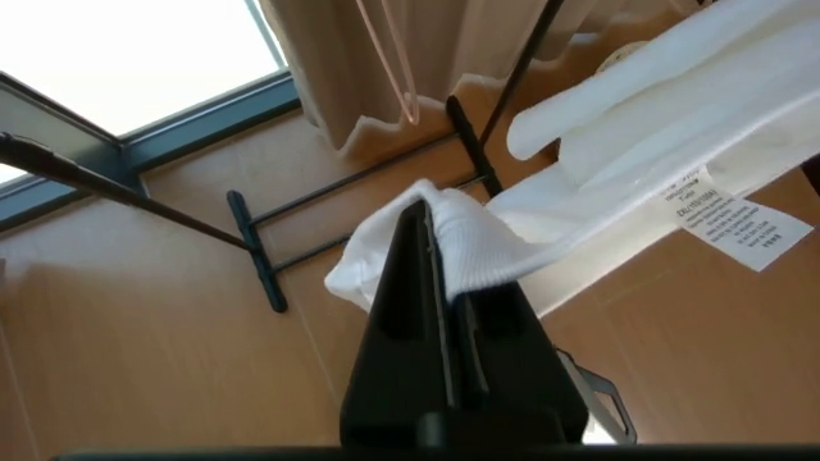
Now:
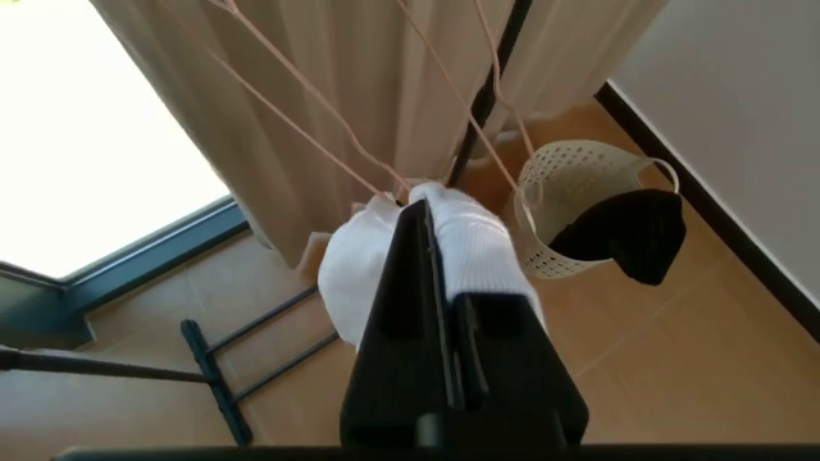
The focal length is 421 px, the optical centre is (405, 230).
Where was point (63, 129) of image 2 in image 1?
out of view
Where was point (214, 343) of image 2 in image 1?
[257, 216]
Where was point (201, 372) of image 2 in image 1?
[244, 239]
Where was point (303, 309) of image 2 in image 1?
[344, 195]
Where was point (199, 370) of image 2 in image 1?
[242, 237]
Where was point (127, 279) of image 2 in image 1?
[179, 144]
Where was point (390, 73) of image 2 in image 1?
out of view
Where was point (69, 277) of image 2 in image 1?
[127, 135]
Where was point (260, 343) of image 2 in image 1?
[301, 222]
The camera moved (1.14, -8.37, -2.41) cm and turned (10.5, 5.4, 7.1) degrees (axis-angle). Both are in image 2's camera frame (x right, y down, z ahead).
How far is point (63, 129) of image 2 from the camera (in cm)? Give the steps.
In image 1: out of view, so can't triangulate
Depth: about 81.3 cm
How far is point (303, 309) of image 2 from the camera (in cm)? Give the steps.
In image 1: (344, 195)
Lens distortion: small
Without the rotation = (344, 195) rotated by (-10.5, -5.4, -7.1) degrees = (303, 283)
Shift in y = 283 - 309 = -26 px
Pixels from centre = 283 - 230 = 53 px
Depth = (focal length * move down - pixels from centre * move ahead) / shift = (421 * (-8.37) - 53 * (-2.41)) / (-26) = (-3523.77 - (-127.73)) / (-26) = -3396.04 / (-26) = 130.6 cm
